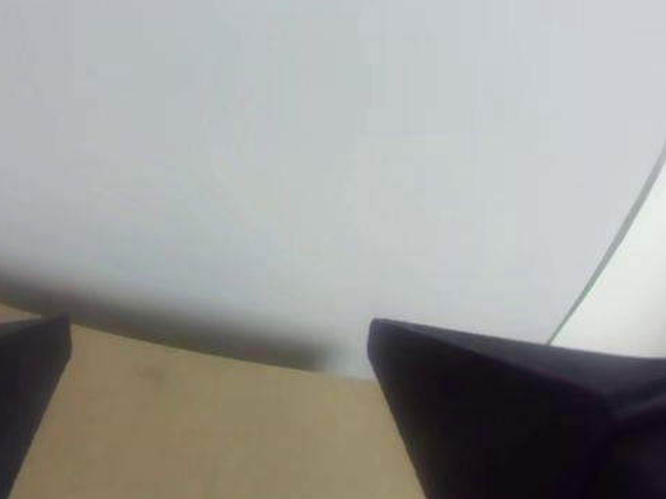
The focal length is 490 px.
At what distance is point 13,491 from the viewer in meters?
0.26

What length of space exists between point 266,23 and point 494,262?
0.41 meters

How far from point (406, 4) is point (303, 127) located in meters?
0.16

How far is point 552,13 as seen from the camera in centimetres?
44.2

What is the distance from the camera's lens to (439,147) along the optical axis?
1.653 feet

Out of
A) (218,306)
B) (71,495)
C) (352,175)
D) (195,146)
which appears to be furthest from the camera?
(218,306)

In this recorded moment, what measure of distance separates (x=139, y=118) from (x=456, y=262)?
1.336 feet

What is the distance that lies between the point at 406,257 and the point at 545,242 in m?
0.21

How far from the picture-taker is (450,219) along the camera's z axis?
560 mm

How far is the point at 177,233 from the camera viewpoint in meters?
0.50

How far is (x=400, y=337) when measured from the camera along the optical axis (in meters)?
0.10

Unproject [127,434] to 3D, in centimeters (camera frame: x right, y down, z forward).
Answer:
(-15.6, 15.3, 34.4)

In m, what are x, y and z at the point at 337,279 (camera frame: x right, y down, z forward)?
(0.005, 0.035, 0.574)

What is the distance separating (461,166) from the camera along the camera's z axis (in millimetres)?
523

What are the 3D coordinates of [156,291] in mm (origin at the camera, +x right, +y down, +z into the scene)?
(-202, 51, 533)

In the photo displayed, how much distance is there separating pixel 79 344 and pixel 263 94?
0.29 meters

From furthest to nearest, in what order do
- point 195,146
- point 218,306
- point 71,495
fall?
point 218,306, point 195,146, point 71,495

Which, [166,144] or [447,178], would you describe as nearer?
[166,144]

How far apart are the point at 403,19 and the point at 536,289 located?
0.43 meters

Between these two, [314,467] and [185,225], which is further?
[185,225]

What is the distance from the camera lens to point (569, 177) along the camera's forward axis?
56.7 cm

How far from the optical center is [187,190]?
0.47 m

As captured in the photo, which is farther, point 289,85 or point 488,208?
point 488,208
